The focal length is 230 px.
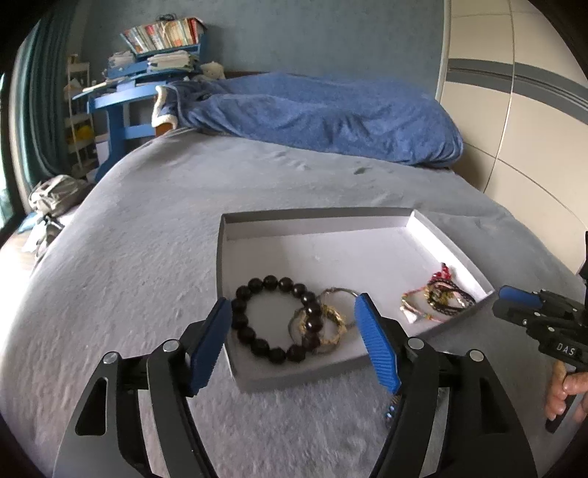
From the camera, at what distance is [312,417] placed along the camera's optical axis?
122 mm

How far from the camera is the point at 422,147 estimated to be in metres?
0.78

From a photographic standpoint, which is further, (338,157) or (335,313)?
(338,157)

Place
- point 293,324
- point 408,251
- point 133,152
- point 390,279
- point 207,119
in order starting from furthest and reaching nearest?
1. point 207,119
2. point 133,152
3. point 408,251
4. point 390,279
5. point 293,324

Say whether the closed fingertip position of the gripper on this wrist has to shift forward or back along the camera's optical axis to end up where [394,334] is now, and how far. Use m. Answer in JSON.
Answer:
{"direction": "back", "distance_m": 0.053}

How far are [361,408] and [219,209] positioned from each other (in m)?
0.31

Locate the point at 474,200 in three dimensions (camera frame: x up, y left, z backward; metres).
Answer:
(0.146, -0.620, -0.587)

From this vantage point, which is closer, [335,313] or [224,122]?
[335,313]

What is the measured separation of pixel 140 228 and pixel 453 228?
0.56 m

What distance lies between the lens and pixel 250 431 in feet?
0.36

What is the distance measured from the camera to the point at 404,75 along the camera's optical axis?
1.31m

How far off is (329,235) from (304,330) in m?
0.15

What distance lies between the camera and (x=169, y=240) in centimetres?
25.6

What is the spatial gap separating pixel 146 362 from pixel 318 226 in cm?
25.7

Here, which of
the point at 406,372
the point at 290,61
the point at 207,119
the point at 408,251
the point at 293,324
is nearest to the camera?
the point at 406,372

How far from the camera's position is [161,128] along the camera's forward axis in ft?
2.35

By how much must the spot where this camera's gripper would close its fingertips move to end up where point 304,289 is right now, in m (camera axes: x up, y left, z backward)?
(-0.007, -0.010, -0.072)

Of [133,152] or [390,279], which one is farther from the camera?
[133,152]

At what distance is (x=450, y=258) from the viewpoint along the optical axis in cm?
26.2

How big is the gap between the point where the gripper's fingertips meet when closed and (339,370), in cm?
6.3

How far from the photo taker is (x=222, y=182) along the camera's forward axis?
41.7cm

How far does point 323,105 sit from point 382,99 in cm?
31.5

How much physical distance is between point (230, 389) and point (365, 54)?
197.2cm

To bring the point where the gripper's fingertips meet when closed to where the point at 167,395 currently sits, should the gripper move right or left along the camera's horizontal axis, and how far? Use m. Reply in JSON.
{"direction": "left", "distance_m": 0.036}

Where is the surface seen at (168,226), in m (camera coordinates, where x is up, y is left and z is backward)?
(0.023, 0.173, -0.279)

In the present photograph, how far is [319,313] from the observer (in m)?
0.18

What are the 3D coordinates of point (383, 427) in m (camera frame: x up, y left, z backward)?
(-0.133, -0.065, -0.113)
